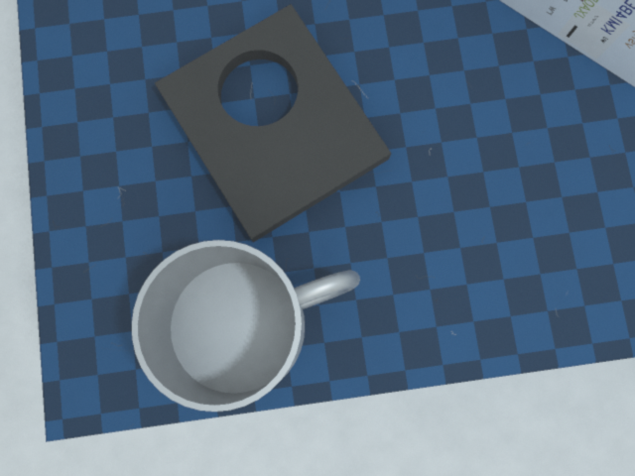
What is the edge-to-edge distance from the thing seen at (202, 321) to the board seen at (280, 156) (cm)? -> 1.1 centimetres
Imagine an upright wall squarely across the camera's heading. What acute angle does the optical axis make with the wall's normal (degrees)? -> 81°
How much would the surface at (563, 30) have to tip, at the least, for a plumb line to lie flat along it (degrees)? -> 0°
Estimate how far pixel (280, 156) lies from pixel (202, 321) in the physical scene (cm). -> 11.5 centimetres
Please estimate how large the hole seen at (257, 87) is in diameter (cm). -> 5.2 centimetres
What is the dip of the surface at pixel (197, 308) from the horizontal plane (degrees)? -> 0°
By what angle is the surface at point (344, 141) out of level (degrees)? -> 0°
